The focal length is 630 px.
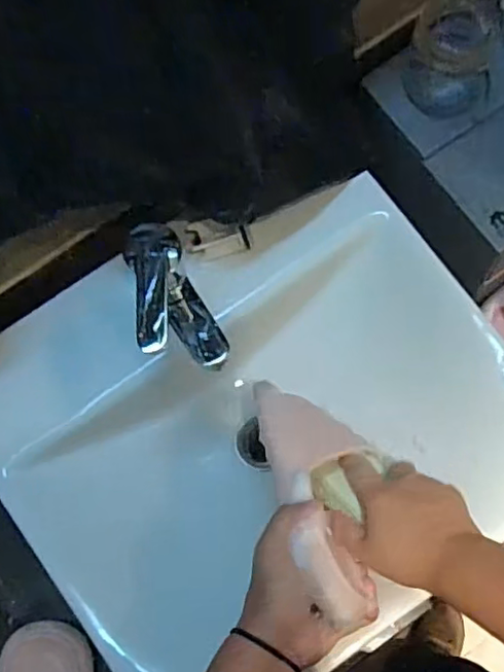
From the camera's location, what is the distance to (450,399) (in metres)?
0.630

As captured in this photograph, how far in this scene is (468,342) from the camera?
24.22 inches

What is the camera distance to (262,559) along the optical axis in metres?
0.432

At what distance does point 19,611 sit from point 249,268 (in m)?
0.429

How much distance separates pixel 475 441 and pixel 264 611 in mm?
305

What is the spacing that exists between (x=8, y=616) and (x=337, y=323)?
1.516 feet

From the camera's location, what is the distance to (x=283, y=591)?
1.388 feet

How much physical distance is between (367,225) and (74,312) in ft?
0.943

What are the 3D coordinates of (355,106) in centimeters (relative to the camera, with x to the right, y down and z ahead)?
(9.8, -19.7, 64.4)

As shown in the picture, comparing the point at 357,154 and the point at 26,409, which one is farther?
the point at 357,154

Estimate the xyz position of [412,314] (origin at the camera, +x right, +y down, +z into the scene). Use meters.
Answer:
(0.160, -0.014, 0.637)

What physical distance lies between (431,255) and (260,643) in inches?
15.47

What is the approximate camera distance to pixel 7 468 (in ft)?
1.927

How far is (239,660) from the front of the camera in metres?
0.392

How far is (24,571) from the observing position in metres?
0.650

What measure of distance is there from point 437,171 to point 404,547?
371 mm

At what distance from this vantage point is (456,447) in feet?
2.063

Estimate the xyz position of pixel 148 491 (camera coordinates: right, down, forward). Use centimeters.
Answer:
(-10.5, 16.4, 64.2)

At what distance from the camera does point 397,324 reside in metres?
0.644
